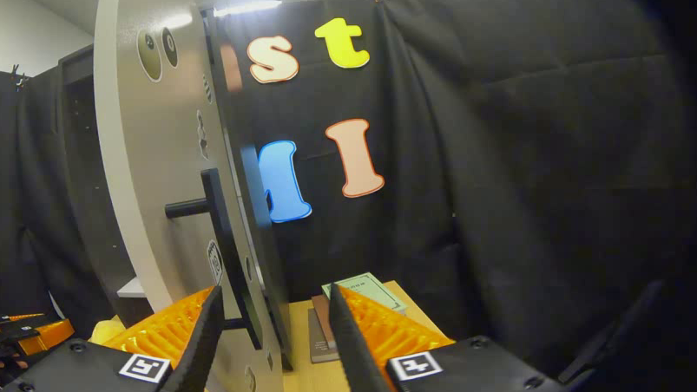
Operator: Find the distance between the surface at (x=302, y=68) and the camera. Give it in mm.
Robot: Approx. 920mm
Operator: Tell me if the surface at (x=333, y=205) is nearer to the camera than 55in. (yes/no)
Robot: Yes
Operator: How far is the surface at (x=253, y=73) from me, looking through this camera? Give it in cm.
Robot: Approx. 86.9cm
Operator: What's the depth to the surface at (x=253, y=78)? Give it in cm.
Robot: Approx. 86.8cm
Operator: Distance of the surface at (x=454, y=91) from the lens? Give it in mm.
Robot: Approx. 948mm
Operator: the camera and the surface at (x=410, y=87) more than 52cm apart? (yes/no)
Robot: Yes
